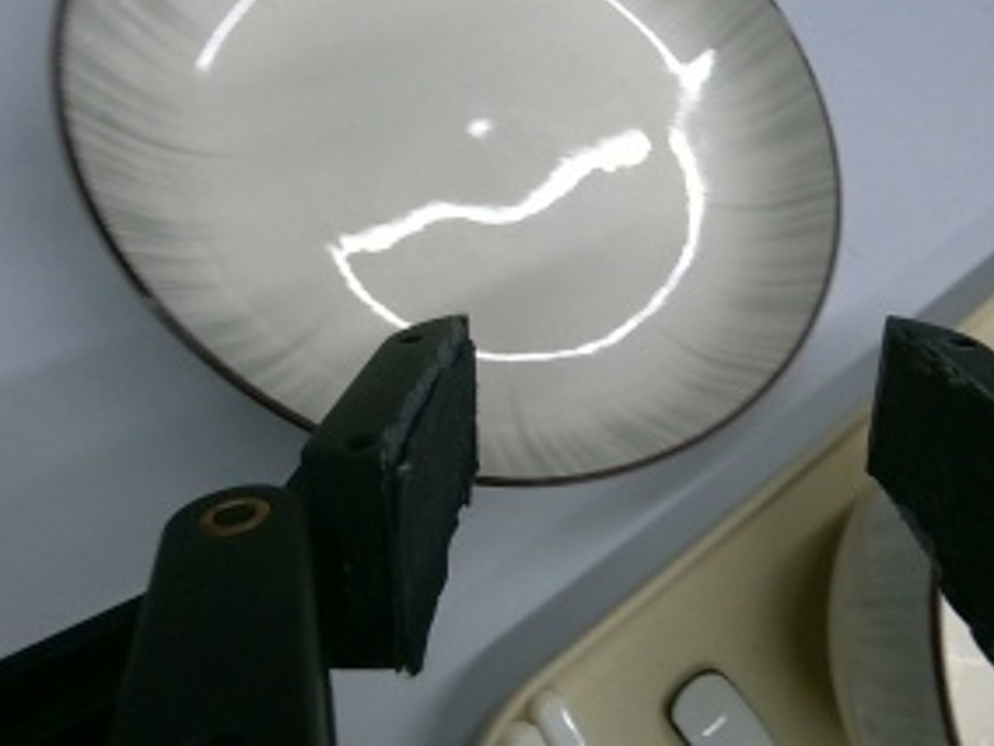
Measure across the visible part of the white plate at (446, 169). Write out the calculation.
Physical size ≈ 17.3 cm
Edges: (89, 194), (838, 194)
Apparent size = 838 - 89 = 749 px
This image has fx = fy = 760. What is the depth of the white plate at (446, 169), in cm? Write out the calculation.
Depth = focal length · physical size / apparent size = 760 · 17.3 / 749 = 17.6 cm
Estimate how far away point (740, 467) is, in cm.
20.7
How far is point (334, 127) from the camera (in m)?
0.183
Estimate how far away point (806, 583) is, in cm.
20.4
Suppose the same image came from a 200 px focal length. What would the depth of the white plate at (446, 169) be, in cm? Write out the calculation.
Depth = focal length · physical size / apparent size = 200 · 17.3 / 749 = 4.6 cm
